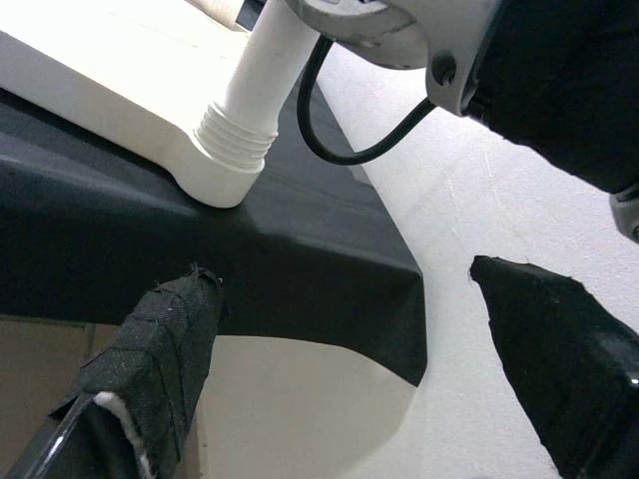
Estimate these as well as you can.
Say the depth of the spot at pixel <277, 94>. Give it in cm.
It's about 24.5 centimeters away.
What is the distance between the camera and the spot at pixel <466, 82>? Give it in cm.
Depth: 11.0 centimeters.
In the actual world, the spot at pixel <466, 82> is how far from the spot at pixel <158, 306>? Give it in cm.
About 9.5 centimeters, straight-line.
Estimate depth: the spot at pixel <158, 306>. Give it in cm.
Depth: 7.7 centimeters.
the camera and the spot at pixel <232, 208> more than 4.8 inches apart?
yes
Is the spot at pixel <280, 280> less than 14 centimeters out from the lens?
no
